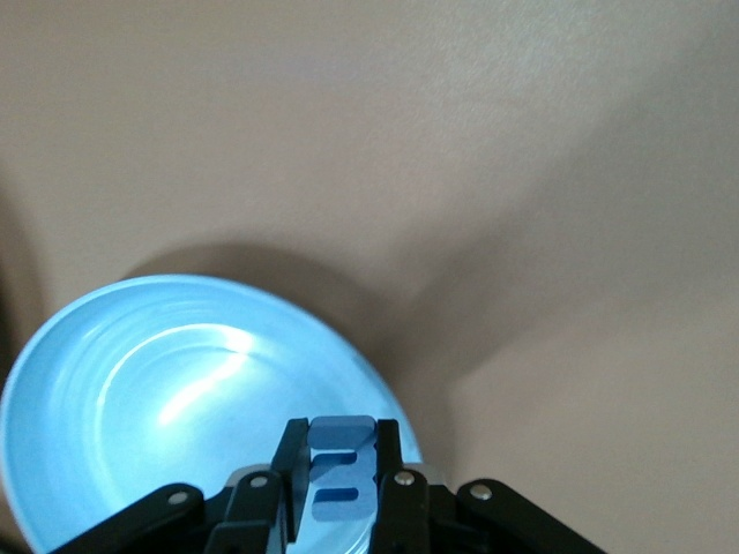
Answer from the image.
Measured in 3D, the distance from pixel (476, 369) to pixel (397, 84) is 12.3 cm.
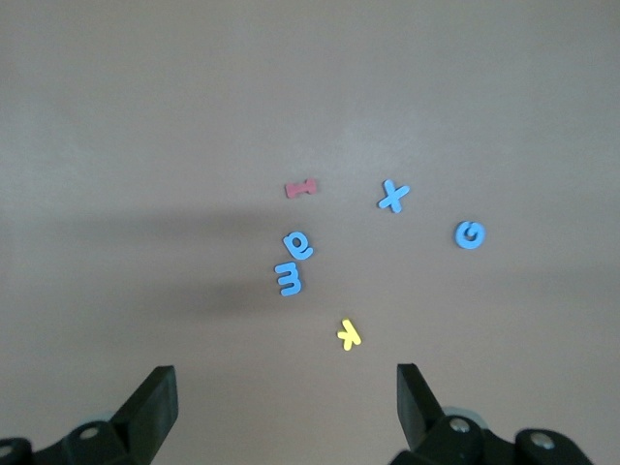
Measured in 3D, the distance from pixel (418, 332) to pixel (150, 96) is 41.2 cm.
